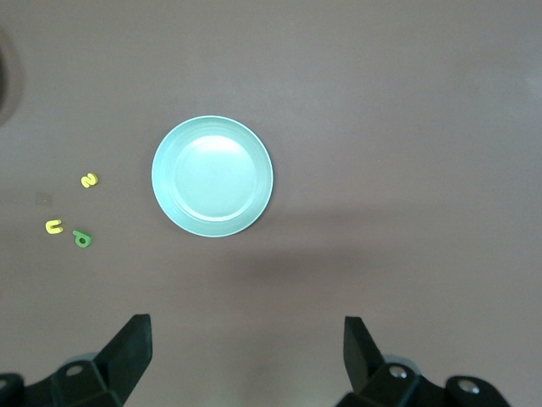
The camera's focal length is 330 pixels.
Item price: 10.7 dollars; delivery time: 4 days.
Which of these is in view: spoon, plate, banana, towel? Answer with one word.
Plate
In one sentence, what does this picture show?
A robot gripper's two black fingers are above a plain grey surface with a pale turquoise plate and three small yellow and green letter-shaped pieces on it.
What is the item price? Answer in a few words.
10.7 dollars
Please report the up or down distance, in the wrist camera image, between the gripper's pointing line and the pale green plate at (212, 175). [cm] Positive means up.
+6.3
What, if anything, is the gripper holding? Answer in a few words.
Nothing, it's empty.
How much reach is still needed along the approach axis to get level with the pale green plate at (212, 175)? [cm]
40.3
